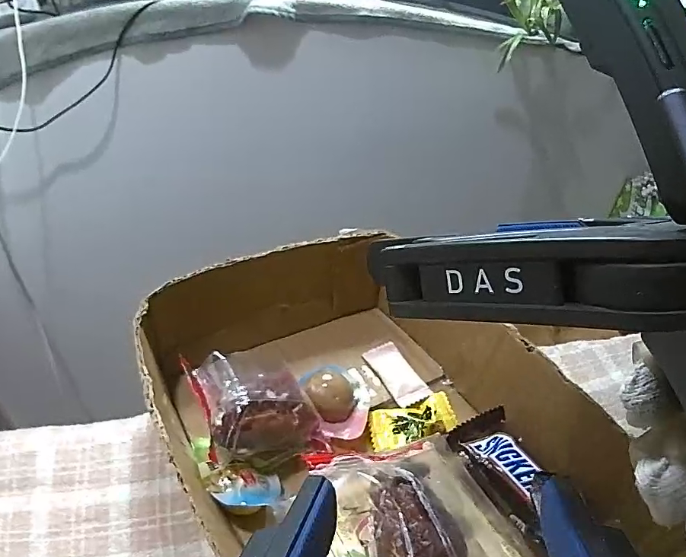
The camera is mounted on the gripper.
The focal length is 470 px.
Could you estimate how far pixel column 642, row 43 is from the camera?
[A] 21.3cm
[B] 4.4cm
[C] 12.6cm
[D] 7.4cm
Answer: [D] 7.4cm
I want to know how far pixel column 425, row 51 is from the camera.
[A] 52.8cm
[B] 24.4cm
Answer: [A] 52.8cm
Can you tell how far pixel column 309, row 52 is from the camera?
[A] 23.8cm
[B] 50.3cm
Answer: [B] 50.3cm
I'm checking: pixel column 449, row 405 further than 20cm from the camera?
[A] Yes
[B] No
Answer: [A] Yes
